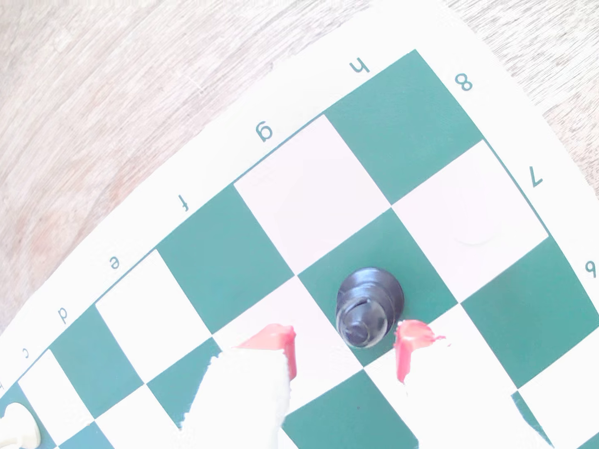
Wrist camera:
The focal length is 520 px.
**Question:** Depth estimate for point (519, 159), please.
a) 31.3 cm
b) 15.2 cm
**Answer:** b)

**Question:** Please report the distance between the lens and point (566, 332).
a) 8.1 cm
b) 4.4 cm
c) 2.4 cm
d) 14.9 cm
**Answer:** d)

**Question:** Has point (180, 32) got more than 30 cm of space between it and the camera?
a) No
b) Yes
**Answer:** a)

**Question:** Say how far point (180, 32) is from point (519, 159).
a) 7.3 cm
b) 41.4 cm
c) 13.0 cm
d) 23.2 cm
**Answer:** c)

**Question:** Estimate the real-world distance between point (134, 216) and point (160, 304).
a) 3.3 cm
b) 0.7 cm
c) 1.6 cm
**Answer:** a)

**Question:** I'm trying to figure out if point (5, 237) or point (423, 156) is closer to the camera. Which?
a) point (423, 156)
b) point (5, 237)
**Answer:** a)

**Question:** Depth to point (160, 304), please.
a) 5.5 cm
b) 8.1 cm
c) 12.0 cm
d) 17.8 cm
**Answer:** d)

